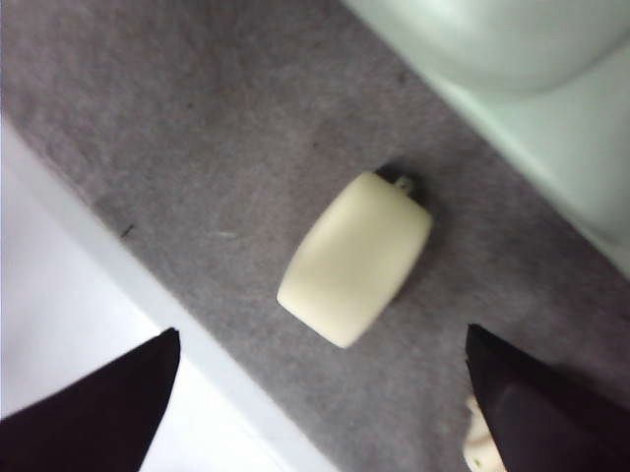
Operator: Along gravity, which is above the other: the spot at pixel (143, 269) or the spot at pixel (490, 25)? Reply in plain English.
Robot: Of the spot at pixel (143, 269) and the spot at pixel (490, 25), the spot at pixel (490, 25) is higher.
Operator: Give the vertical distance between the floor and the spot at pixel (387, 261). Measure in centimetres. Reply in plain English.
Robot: Measured up from the floor, the spot at pixel (387, 261) is at 3.8 centimetres.
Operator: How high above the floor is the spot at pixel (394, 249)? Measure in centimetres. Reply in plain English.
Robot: Measured up from the floor, the spot at pixel (394, 249) is at 3.6 centimetres.
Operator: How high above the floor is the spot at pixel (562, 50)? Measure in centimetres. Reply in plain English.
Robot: Relative to the floor, the height of the spot at pixel (562, 50) is 8.1 centimetres.
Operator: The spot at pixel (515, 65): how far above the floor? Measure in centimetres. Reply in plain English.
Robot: Measured up from the floor, the spot at pixel (515, 65) is at 7.8 centimetres.
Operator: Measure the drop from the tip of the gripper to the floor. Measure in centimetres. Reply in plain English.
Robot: The fingertips are 6.4 centimetres off the floor.
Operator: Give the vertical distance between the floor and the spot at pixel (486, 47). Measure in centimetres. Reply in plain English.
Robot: The spot at pixel (486, 47) is 8.0 centimetres above the floor.
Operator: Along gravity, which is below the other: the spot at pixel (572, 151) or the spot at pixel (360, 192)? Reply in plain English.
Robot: Of the spot at pixel (572, 151) and the spot at pixel (360, 192), the spot at pixel (360, 192) is lower.
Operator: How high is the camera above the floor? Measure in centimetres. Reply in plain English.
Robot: The lens's height over the floor is 17.8 centimetres.
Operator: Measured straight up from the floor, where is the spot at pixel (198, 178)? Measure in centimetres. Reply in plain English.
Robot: Measured up from the floor, the spot at pixel (198, 178) is at 0.0 centimetres.
